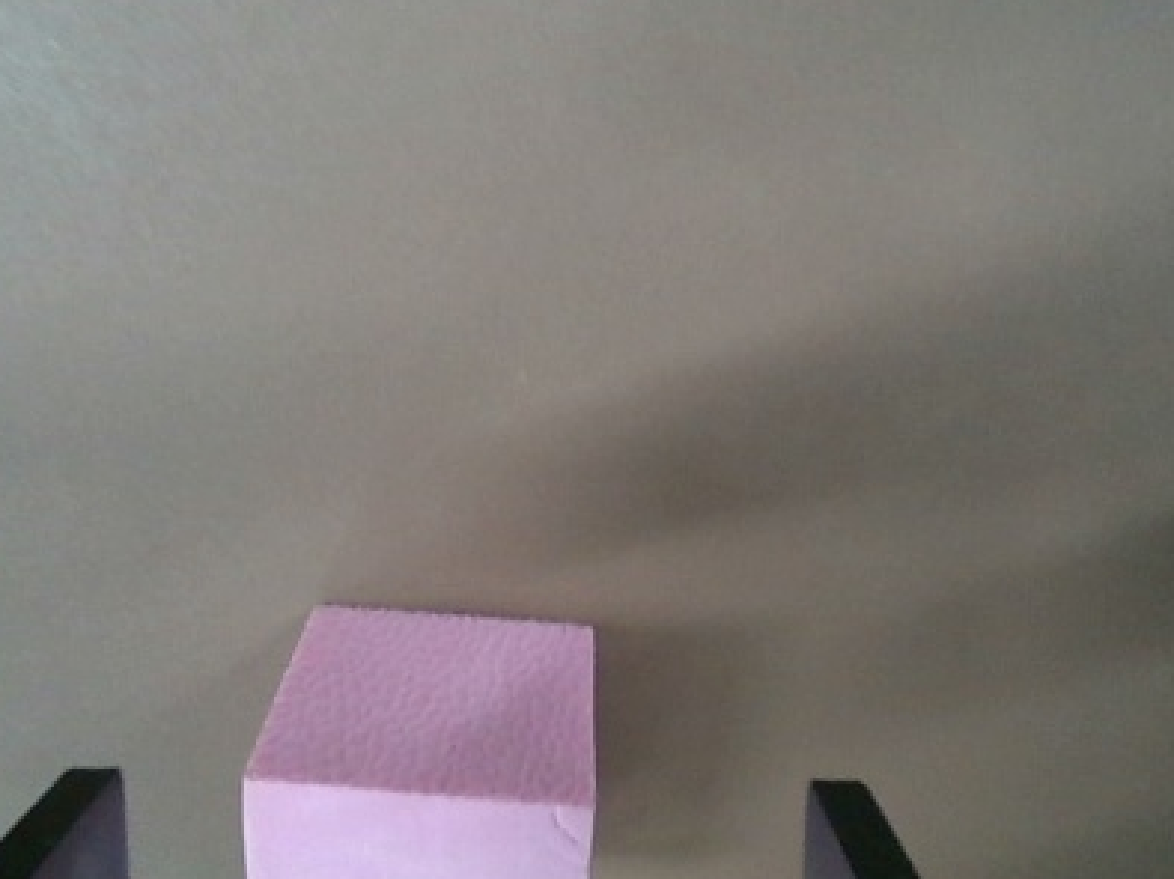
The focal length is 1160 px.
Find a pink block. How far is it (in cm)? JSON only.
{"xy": [421, 776], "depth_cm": 20.1}
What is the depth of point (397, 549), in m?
0.243
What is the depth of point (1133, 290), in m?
0.219
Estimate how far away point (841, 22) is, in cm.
20.4
